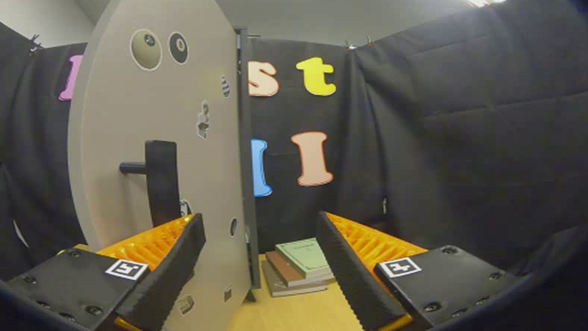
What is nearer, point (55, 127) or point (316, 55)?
point (55, 127)

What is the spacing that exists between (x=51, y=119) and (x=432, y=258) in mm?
1131

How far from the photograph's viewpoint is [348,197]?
3.433 feet

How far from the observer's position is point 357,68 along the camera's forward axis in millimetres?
1088

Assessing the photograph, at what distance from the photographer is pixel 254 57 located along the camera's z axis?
0.989 metres

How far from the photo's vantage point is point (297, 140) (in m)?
1.017

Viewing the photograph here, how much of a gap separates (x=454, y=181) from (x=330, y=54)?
858 mm

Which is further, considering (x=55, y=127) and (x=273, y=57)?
(x=273, y=57)

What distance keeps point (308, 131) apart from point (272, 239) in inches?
20.91

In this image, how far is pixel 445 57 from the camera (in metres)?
0.764

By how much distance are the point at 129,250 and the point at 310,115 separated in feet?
3.298

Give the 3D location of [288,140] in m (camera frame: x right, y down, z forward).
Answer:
(-0.021, -0.116, 1.006)

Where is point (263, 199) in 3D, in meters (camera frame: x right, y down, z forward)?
(-0.120, 0.151, 0.966)

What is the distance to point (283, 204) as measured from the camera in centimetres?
99.2

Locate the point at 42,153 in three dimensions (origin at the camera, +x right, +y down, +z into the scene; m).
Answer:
(-0.959, -0.032, 0.562)

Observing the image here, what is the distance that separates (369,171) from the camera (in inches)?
41.16

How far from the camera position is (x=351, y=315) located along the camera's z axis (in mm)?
458

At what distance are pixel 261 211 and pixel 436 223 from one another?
723 mm

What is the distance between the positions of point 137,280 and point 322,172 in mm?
990

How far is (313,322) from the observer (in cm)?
44.1
